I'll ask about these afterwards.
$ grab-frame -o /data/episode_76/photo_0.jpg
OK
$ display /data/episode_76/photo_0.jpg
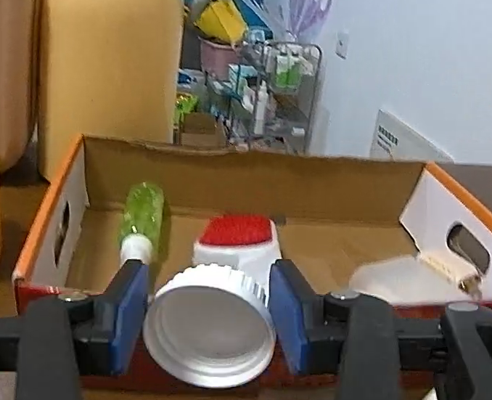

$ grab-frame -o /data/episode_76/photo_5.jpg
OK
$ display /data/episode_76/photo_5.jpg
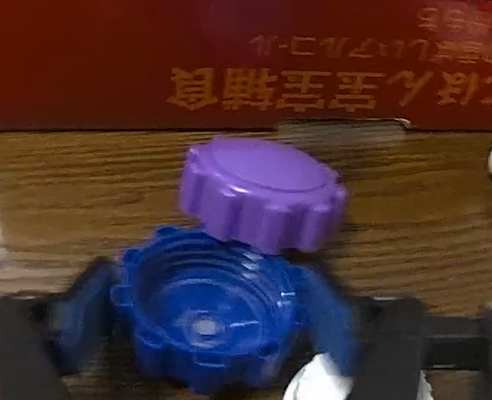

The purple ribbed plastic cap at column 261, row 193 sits 15.2 centimeters from the camera.
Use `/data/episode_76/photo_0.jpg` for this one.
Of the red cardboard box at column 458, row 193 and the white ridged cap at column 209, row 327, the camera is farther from the red cardboard box.
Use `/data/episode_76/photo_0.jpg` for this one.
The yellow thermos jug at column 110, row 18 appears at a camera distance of 44.4 centimeters.
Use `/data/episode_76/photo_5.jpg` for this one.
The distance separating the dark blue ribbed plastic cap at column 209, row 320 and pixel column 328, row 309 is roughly 4.0 centimeters.
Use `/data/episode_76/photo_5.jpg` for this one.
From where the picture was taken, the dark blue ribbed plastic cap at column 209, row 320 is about 14.6 centimeters away.
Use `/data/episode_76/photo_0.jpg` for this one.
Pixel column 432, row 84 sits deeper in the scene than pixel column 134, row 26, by 91.6 centimeters.
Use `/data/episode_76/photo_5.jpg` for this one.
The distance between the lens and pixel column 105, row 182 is 20.1 centimeters.
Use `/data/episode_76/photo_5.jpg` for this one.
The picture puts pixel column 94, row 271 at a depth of 13.5 centimeters.
